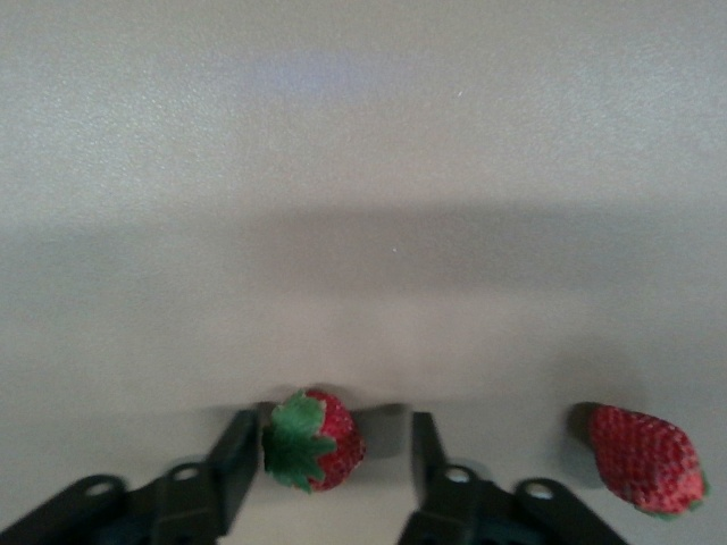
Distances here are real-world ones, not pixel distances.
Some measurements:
The straight-line distance between pixel <159, 182> and pixel <42, 185> is 3.7 cm.
The distance between the camera and pixel <450, 156> comes out to 14.2 cm.
Pixel <136, 67> and pixel <512, 118> sit about 11.8 cm from each other.
Along the camera's viewing axis, pixel <136, 67> is 13.3 cm out.
In this image, the depth of pixel <476, 159> is roughly 14.2 cm.
Looking through the camera, pixel <159, 182> is about 14.0 cm away.
Pixel <668, 182> appears at a camera distance of 14.6 cm.
From the lens, pixel <512, 118> is about 14.0 cm away.
